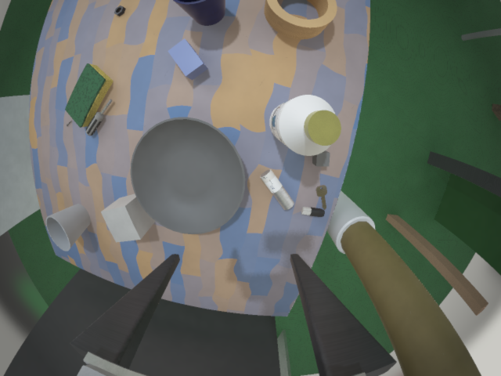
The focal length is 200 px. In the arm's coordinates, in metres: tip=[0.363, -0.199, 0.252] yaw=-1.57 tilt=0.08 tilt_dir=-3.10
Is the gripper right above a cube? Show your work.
Cube: at (127, 219)
Spot straight below the gripper: (242, 185)
Error right in the image: about -0.192 m
Error up in the image: about -0.044 m
Image right, in the arm's axes = (cos(yaw), sin(yaw)) = (cos(-1.57), sin(-1.57)) = (0.001, -1.000)
Image up, in the arm's axes = (-sin(yaw), cos(yaw)) = (1.000, 0.001)
Move = error right * image right + error up * image up = -0.192 * (0.001, -1.000) + (-0.044) * (1.000, 0.001) = (-0.044, 0.192) m
Target = tip + move = (0.363, -0.199) + (-0.044, 0.192) = (0.319, -0.007) m
Distance to move = sqrt((-0.044)^2 + 0.192^2) = 0.197 m
Lined up (within 0.02 m)? 0.197 >= 0.02, so no
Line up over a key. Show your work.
Key: at (322, 194)
Spot straight below the gripper: (242, 185)
Error right in the image: about 0.135 m
Error up in the image: about -0.032 m
Image right, in the arm's axes = (cos(yaw), sin(yaw)) = (cos(-1.57), sin(-1.57)) = (0.001, -1.000)
Image up, in the arm's axes = (-sin(yaw), cos(yaw)) = (1.000, 0.001)
Move = error right * image right + error up * image up = 0.135 * (0.001, -1.000) + (-0.032) * (1.000, 0.001) = (-0.032, -0.135) m
Target = tip + move = (0.363, -0.199) + (-0.032, -0.135) = (0.331, -0.334) m
Distance to move = sqrt((-0.032)^2 + (-0.135)^2) = 0.139 m
Lined up already (within 0.02 m)? 0.139 >= 0.02, so no
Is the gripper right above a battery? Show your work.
Battery: at (277, 189)
Spot straight below the gripper: (242, 185)
Error right in the image: about 0.054 m
Error up in the image: about -0.014 m
Image right, in the arm's axes = (cos(yaw), sin(yaw)) = (cos(-1.57), sin(-1.57)) = (0.001, -1.000)
Image up, in the arm's axes = (-sin(yaw), cos(yaw)) = (1.000, 0.001)
Move = error right * image right + error up * image up = 0.054 * (0.001, -1.000) + (-0.014) * (1.000, 0.001) = (-0.014, -0.054) m
Target = tip + move = (0.363, -0.199) + (-0.014, -0.054) = (0.349, -0.253) m
Distance to move = sqrt((-0.014)^2 + (-0.054)^2) = 0.056 m
Lined up (within 0.02 m)? 0.056 >= 0.02, so no
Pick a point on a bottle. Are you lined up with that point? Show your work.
Bottle: at (314, 126)
Spot straight below the gripper: (242, 185)
Error right in the image: about 0.066 m
Error up in the image: about 0.089 m
Image right, in the arm's axes = (cos(yaw), sin(yaw)) = (cos(-1.57), sin(-1.57)) = (0.001, -1.000)
Image up, in the arm's axes = (-sin(yaw), cos(yaw)) = (1.000, 0.001)
Move = error right * image right + error up * image up = 0.066 * (0.001, -1.000) + 0.089 * (1.000, 0.001) = (0.089, -0.066) m
Target = tip + move = (0.363, -0.199) + (0.089, -0.066) = (0.452, -0.265) m
Distance to move = sqrt(0.089^2 + (-0.066)^2) = 0.111 m
Lined up (within 0.02 m)? 0.111 >= 0.02, so no
